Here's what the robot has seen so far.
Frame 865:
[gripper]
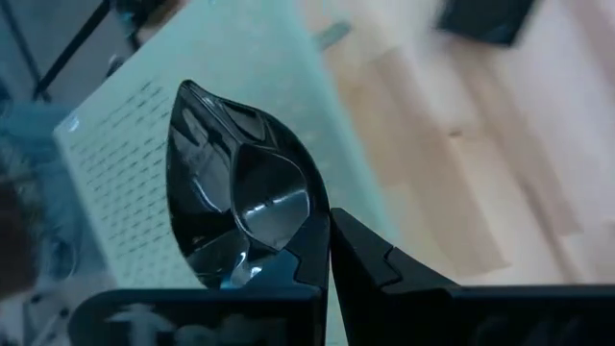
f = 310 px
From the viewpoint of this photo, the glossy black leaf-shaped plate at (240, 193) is 0.135 meters away.
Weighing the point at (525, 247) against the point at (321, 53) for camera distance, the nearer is the point at (525, 247).
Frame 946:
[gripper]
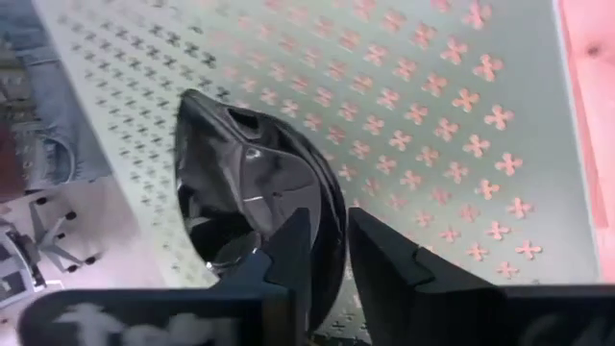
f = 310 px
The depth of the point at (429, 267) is 0.067 meters.
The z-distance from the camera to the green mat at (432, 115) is 0.109 meters.
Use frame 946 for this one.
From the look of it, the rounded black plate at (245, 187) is 0.129 meters from the camera.
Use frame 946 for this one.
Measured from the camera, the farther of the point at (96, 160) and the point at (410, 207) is the point at (96, 160).
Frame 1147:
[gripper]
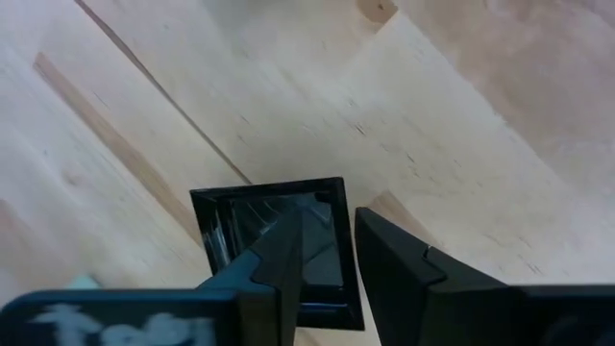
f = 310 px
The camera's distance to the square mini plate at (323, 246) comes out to 0.123 meters.
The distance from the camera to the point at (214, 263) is 0.133 meters.
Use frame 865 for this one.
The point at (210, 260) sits 0.146 meters from the camera.
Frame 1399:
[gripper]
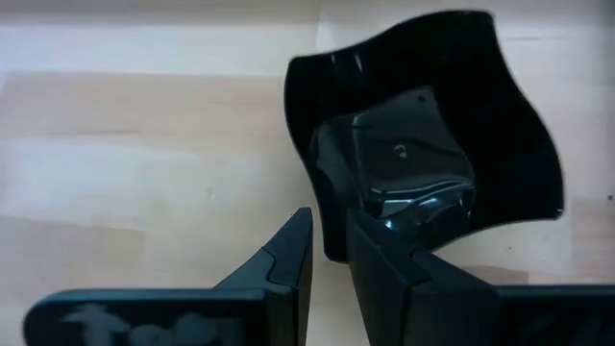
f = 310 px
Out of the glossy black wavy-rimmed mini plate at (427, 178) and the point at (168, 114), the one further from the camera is the point at (168, 114).
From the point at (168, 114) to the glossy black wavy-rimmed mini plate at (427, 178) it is 0.137 meters.
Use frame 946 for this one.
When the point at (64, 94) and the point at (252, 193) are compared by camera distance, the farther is the point at (64, 94).
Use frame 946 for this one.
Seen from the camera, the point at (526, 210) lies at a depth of 0.105 meters.
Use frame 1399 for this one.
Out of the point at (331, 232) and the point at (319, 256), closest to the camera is the point at (331, 232).
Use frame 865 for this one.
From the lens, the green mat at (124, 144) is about 0.228 meters away.
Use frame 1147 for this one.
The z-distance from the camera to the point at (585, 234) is 0.104 meters.
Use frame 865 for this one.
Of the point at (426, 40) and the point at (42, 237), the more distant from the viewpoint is the point at (42, 237).
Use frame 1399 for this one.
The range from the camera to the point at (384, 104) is 0.143 meters.
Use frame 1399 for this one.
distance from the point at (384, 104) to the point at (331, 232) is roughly 0.063 meters
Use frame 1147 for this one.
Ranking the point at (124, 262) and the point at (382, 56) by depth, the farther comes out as the point at (124, 262).
